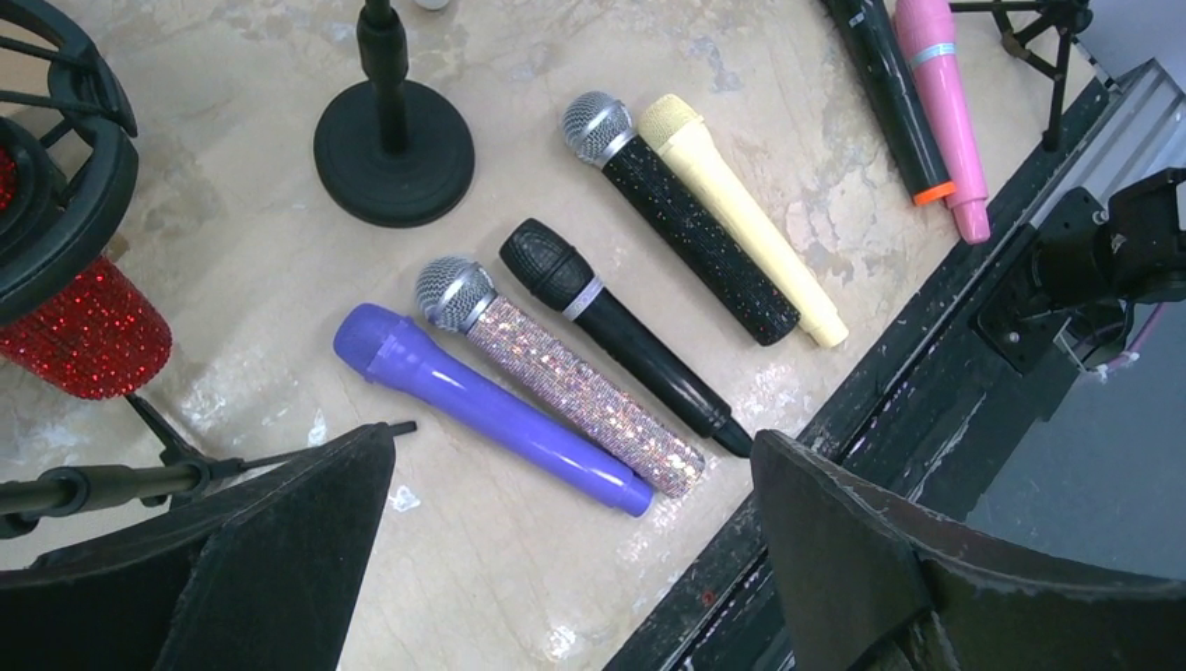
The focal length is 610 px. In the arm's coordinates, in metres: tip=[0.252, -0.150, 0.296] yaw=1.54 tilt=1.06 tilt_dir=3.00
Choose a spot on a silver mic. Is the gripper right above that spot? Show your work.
Silver mic: at (581, 394)
Where the gripper would land: (503, 454)
Error right in the picture ~ 0.048 m
Error up in the picture ~ 0.038 m
Picture right, in the arm's axes = (cos(yaw), sin(yaw)) = (cos(1.54), sin(1.54)) = (0.031, 1.000)
Picture up, in the arm's axes = (-sin(yaw), cos(yaw)) = (-1.000, 0.031)
Move = error right * picture right + error up * picture up = 0.048 * (0.031, 1.000) + 0.038 * (-1.000, 0.031) = (-0.037, 0.049) m
New position = tip + move = (0.252, -0.150) + (-0.037, 0.049) = (0.215, -0.101) m
Length of the move = sqrt((-0.037)**2 + 0.049**2) = 0.061 m
Lined up (within 0.02 m)? 0.061 >= 0.02, so no
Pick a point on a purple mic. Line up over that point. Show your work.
Purple mic: at (497, 417)
Where the gripper would land: (503, 454)
Error right in the picture ~ -0.007 m
Error up in the picture ~ 0.023 m
Picture right, in the arm's axes = (cos(yaw), sin(yaw)) = (cos(1.54), sin(1.54)) = (0.031, 1.000)
Picture up, in the arm's axes = (-sin(yaw), cos(yaw)) = (-1.000, 0.031)
Move = error right * picture right + error up * picture up = -0.007 * (0.031, 1.000) + 0.023 * (-1.000, 0.031) = (-0.023, -0.006) m
New position = tip + move = (0.252, -0.150) + (-0.023, -0.006) = (0.229, -0.156) m
Length of the move = sqrt((-0.023)**2 + (-0.006)**2) = 0.024 m
Already lined up (within 0.02 m)? 0.024 >= 0.02, so no
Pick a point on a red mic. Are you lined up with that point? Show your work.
Red mic: at (83, 330)
Where the gripper would land: (503, 454)
Error right in the picture ~ -0.140 m
Error up in the picture ~ 0.031 m
Picture right, in the arm's axes = (cos(yaw), sin(yaw)) = (cos(1.54), sin(1.54)) = (0.031, 1.000)
Picture up, in the arm's axes = (-sin(yaw), cos(yaw)) = (-1.000, 0.031)
Move = error right * picture right + error up * picture up = -0.140 * (0.031, 1.000) + 0.031 * (-1.000, 0.031) = (-0.035, -0.139) m
New position = tip + move = (0.252, -0.150) + (-0.035, -0.139) = (0.217, -0.289) m
Length of the move = sqrt((-0.035)**2 + (-0.139)**2) = 0.143 m
Lined up (within 0.02 m)? 0.143 >= 0.02, so no
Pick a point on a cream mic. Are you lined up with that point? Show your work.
Cream mic: at (748, 217)
Where the gripper would land: (503, 454)
Error right in the picture ~ 0.176 m
Error up in the picture ~ 0.178 m
Picture right, in the arm's axes = (cos(yaw), sin(yaw)) = (cos(1.54), sin(1.54)) = (0.031, 1.000)
Picture up, in the arm's axes = (-sin(yaw), cos(yaw)) = (-1.000, 0.031)
Move = error right * picture right + error up * picture up = 0.176 * (0.031, 1.000) + 0.178 * (-1.000, 0.031) = (-0.173, 0.182) m
New position = tip + move = (0.252, -0.150) + (-0.173, 0.182) = (0.079, 0.032) m
Length of the move = sqrt((-0.173)**2 + 0.182**2) = 0.251 m
Lined up (within 0.02 m)? 0.251 >= 0.02, so no
